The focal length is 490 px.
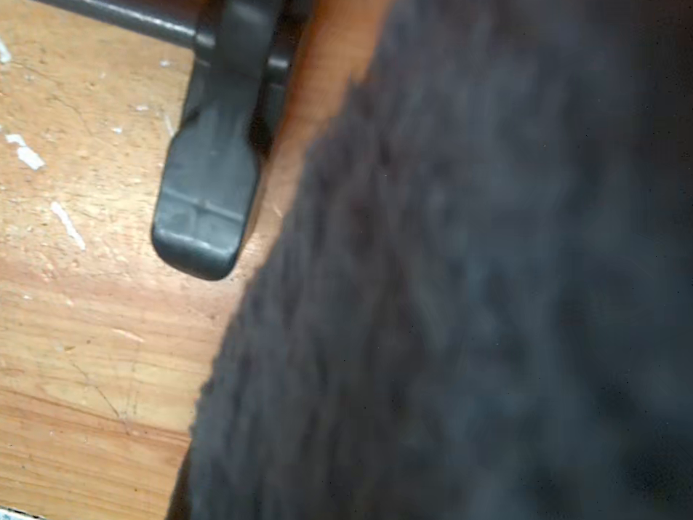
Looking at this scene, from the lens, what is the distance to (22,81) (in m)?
0.136

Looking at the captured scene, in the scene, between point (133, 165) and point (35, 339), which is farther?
point (35, 339)

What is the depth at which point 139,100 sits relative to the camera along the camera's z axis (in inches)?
5.49

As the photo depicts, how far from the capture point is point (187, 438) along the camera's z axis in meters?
0.195

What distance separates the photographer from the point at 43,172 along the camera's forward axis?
14.9cm

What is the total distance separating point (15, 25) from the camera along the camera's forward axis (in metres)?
0.128

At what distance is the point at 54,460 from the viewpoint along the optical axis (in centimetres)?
20.5

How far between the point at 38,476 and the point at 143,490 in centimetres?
5.3

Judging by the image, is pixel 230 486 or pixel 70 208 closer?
pixel 230 486

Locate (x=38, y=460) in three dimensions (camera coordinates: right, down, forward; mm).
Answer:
(-138, 86, 206)

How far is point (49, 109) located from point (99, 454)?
0.460 ft

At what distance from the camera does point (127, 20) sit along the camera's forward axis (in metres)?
0.116

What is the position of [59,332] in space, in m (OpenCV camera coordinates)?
(-0.112, 0.028, 0.177)

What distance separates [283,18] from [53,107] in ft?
0.277

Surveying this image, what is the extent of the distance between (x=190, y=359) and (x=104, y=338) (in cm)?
3.5

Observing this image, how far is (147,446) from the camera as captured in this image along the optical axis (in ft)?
0.651

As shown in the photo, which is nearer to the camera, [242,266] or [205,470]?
[205,470]

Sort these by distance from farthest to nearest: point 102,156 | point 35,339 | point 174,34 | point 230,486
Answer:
1. point 35,339
2. point 102,156
3. point 174,34
4. point 230,486

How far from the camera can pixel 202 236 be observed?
0.438 feet

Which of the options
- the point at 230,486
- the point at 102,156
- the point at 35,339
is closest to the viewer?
the point at 230,486

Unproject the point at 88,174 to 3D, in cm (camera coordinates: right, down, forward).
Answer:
(-8.7, -2.6, 14.9)
